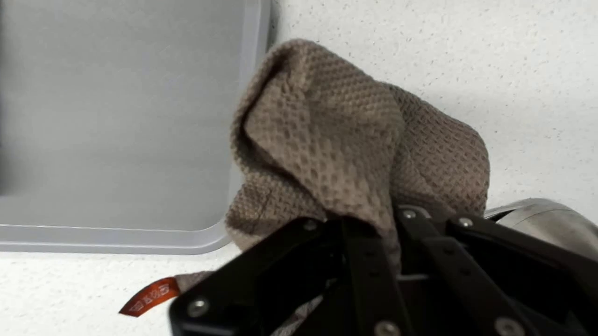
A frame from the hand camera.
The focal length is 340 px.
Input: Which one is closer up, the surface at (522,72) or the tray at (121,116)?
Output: tray at (121,116)
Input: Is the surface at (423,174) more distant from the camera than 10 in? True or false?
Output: false
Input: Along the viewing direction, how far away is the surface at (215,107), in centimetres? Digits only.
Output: 31.9
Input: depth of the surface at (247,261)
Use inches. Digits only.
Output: 4.0
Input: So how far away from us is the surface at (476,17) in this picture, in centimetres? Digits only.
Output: 32.6
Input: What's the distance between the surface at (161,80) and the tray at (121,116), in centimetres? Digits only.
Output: 5.0
